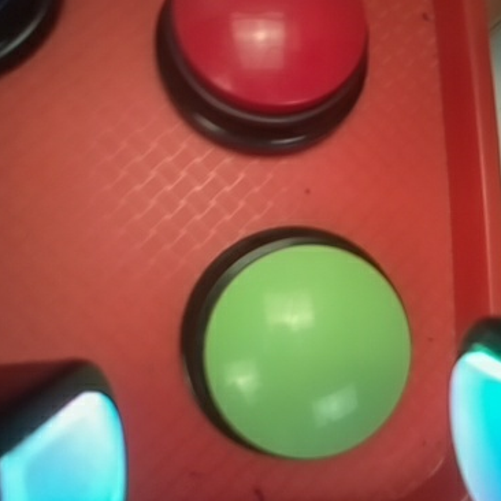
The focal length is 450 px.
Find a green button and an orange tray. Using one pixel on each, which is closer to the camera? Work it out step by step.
Green button: pixel (304, 349), depth: about 14.5 cm
Orange tray: pixel (433, 151), depth: about 19.8 cm
Comparison: 14.5 < 19.8
Closer to the camera: green button
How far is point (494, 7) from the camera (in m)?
0.20
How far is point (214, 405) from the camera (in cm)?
14.2
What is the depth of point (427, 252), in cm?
19.2
